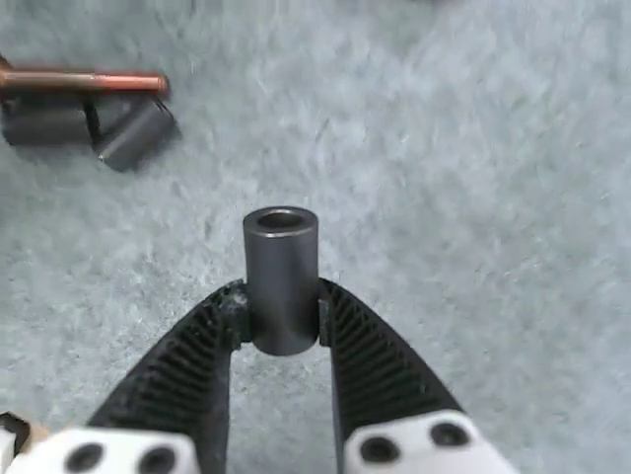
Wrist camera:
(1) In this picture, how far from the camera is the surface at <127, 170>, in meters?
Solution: About 0.200 meters
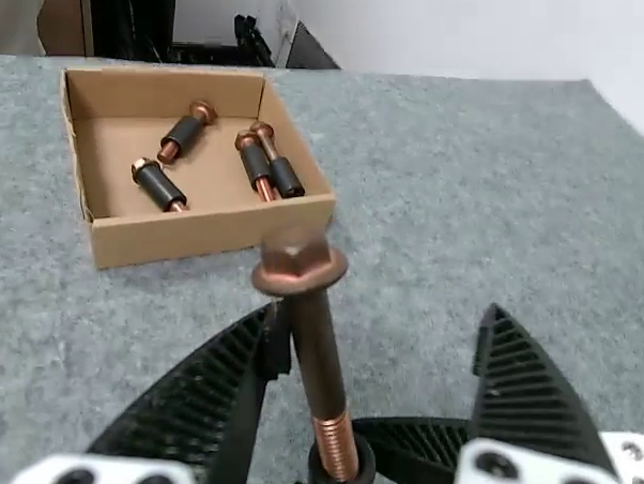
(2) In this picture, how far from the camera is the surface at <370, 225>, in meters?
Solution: About 0.391 meters
